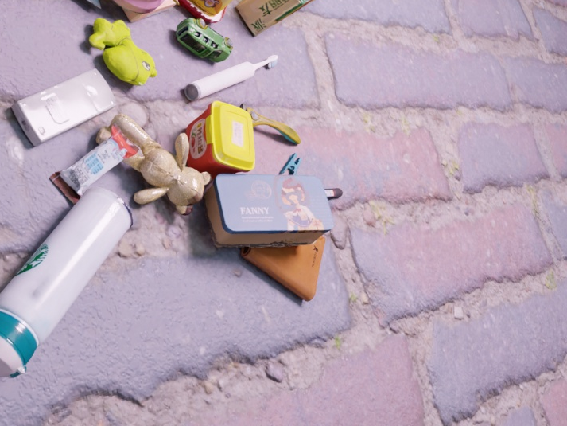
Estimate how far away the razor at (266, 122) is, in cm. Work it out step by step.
Edges: (241, 108), (298, 136)
Physical span parallel to the image plane ~ 9.8 cm
Span in the image = sqrt((298 - 241)**2 + (136 - 108)**2) = 64 px
Focal length ~ 730 px
Depth = focal length * physical span / span in the image = 730 * 9.8 / 64 = 111.8 cm
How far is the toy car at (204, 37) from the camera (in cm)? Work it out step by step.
Edges: (179, 23), (227, 58)
Physical span parallel to the image plane ~ 8.7 cm
Span in the image = sqrt((227 - 179)**2 + (58 - 23)**2) = 59 px
Depth = focal length * physical span / span in the image = 730 * 8.7 / 59 = 107.6 cm
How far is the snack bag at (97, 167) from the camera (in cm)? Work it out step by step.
Edges: (60, 192), (126, 138)
Physical span parallel to the image plane ~ 10.1 cm
Span in the image = sqrt((126 - 60)**2 + (192 - 138)**2) = 85 px
Depth = focal length * physical span / span in the image = 730 * 10.1 / 85 = 86.7 cm
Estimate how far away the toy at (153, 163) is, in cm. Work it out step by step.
Edges: (120, 113), (186, 214)
Physical span parallel to the image plane ~ 15.2 cm
Span in the image = sqrt((186 - 120)**2 + (214 - 113)**2) = 121 px
Depth = focal length * physical span / span in the image = 730 * 15.2 / 121 = 91.7 cm
